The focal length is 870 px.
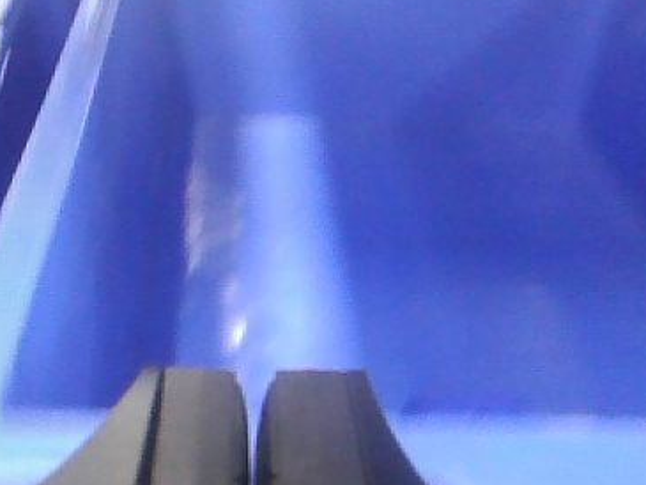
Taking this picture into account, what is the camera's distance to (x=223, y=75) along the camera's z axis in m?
0.624

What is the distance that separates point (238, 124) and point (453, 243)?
19.2 cm

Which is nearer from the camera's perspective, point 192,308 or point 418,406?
point 418,406

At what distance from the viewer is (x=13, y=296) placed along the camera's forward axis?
22.7 centimetres

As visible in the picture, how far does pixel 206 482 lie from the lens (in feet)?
0.317

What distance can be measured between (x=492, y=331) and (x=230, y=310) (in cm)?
14.1

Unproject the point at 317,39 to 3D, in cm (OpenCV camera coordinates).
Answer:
(-0.4, -14.3, 61.6)

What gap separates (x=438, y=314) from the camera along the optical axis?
49.2cm

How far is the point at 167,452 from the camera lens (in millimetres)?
102

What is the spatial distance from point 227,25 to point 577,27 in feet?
0.791

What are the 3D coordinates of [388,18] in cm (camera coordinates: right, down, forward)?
(4.5, -15.5, 61.2)

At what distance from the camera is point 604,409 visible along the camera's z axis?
0.444 meters

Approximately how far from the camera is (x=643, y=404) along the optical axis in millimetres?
448

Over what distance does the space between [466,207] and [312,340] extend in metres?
0.165

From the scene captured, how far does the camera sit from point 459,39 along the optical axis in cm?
62.5

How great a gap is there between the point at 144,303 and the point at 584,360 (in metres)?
0.229

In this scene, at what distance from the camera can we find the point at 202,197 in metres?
0.567

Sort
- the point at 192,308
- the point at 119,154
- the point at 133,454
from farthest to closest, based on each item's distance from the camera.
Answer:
the point at 192,308, the point at 119,154, the point at 133,454

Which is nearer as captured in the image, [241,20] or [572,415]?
[572,415]

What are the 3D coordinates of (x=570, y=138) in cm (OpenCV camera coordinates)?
(17.6, -7.4, 65.0)

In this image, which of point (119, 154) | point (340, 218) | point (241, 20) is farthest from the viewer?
point (241, 20)

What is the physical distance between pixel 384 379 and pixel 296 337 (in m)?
0.052

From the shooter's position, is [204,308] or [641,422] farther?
[204,308]
